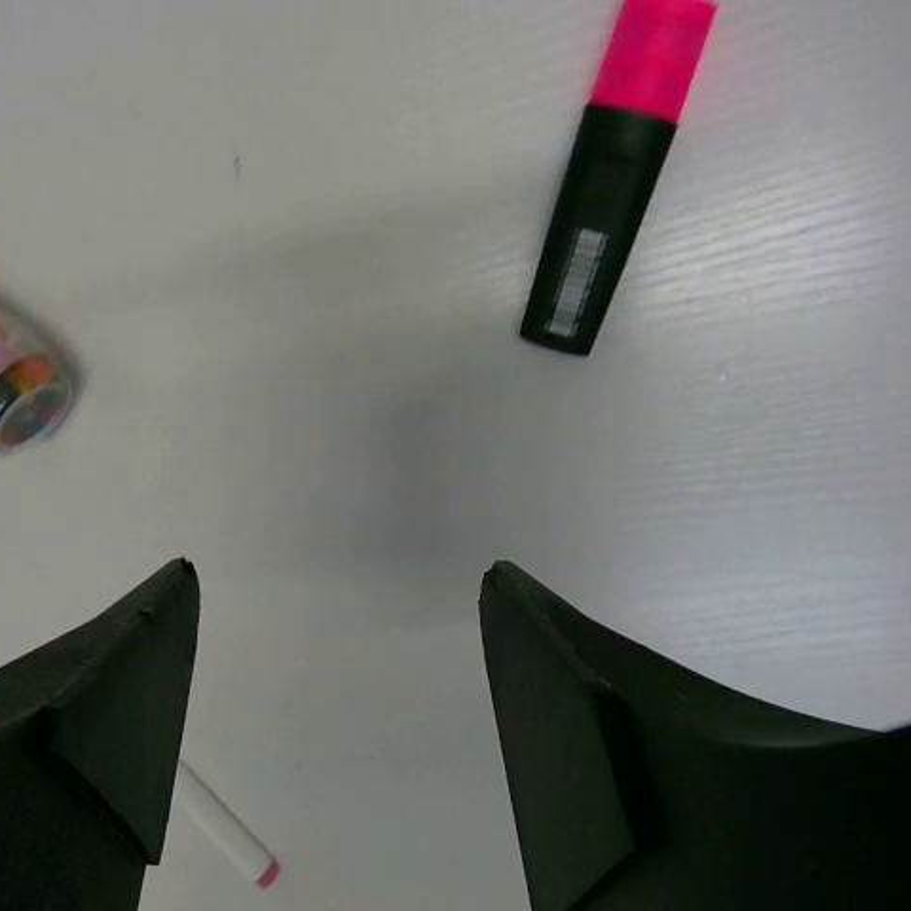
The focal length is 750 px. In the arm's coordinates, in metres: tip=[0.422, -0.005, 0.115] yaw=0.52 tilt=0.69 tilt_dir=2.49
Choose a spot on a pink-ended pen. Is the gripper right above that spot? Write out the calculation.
Pink-ended pen: at (629, 128)
Going straight down, the gripper lands at: (452, 445)
Error right in the picture ≈ 0.052 m
Error up in the picture ≈ 0.101 m
Picture right, in the arm's axes = (cos(yaw), sin(yaw)) = (cos(0.52), sin(0.52)) = (0.868, 0.497)
Picture up, in the arm's axes = (-sin(yaw), cos(yaw)) = (-0.497, 0.868)
Move = error right × picture right + error up × picture up = 0.052 × (0.868, 0.497) + 0.101 × (-0.497, 0.868) = (-0.005, 0.114) m
Target = tip + move = (0.422, -0.005) + (-0.005, 0.114) = (0.417, 0.109) m
Length of the move = √((-0.005)² + 0.114²) = 0.114 m
Lined up (within 0.02 m)? 0.114 ≥ 0.02, so no
